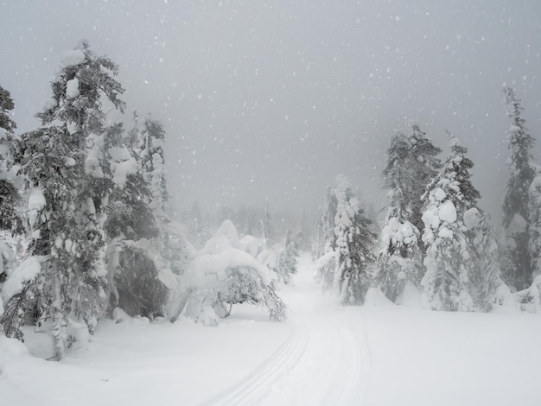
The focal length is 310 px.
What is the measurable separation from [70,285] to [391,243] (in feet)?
61.2

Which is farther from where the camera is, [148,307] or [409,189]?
[409,189]

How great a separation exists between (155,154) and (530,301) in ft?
77.1

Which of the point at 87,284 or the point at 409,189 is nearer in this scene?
the point at 87,284

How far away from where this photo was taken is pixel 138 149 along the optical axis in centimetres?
2011

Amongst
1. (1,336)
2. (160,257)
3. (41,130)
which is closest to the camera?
(1,336)

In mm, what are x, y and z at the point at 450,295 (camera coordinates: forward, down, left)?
(18078, 5467, -10603)

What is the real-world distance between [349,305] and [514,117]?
59.6ft

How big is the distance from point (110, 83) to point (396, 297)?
22116mm

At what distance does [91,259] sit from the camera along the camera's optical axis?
11.9m

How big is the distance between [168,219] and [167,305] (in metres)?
5.39

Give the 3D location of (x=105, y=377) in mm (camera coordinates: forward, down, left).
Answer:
(8070, 4597, 4325)

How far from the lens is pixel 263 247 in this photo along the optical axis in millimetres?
49531

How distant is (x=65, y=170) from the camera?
9438mm

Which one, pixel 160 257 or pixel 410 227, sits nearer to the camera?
pixel 160 257

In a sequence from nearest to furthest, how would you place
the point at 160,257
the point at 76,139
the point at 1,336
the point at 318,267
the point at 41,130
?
1. the point at 1,336
2. the point at 41,130
3. the point at 76,139
4. the point at 160,257
5. the point at 318,267

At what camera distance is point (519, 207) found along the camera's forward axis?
23.1 meters

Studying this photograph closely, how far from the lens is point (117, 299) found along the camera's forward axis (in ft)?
52.4

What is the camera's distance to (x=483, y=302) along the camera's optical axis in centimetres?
1973

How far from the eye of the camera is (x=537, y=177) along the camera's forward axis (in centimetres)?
2056

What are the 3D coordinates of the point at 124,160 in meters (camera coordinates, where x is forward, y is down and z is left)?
(13.62, -1.90, 6.49)

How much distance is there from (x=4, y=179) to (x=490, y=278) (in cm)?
2407

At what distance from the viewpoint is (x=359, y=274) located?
966 inches
